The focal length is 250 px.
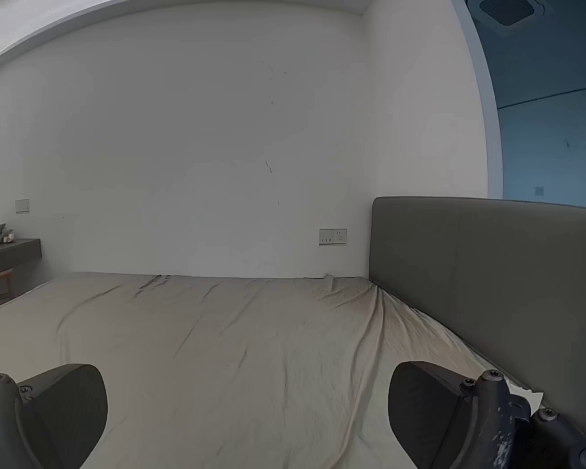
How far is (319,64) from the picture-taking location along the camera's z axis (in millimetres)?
1372

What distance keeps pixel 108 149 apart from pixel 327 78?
141.6cm

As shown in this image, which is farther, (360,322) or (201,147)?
(201,147)

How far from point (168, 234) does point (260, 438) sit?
1226mm

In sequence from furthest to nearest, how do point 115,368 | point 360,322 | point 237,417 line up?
1. point 360,322
2. point 115,368
3. point 237,417

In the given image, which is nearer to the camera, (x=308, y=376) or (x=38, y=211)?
(x=308, y=376)

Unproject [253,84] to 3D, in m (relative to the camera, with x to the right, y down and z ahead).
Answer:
(-0.202, -0.886, 1.318)

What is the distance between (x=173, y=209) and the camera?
1.326 m

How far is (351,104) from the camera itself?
4.732ft

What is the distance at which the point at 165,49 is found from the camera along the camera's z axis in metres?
1.171

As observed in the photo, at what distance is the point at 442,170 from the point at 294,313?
2.910ft

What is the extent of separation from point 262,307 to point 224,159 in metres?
0.835

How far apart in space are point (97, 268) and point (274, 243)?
1.158 meters

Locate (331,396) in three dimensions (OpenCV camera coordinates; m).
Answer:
(0.108, 0.394, 0.539)

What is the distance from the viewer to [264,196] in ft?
4.652

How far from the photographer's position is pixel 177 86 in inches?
48.39

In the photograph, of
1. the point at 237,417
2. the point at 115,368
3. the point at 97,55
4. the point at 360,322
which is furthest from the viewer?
the point at 97,55

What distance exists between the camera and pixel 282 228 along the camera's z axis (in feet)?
4.804

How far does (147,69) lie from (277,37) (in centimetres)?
84.5

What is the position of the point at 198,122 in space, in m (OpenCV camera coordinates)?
(-0.521, -0.649, 1.288)

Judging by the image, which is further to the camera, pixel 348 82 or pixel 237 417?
pixel 348 82

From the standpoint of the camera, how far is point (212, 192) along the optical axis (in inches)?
53.51

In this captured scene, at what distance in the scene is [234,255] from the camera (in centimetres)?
143.1
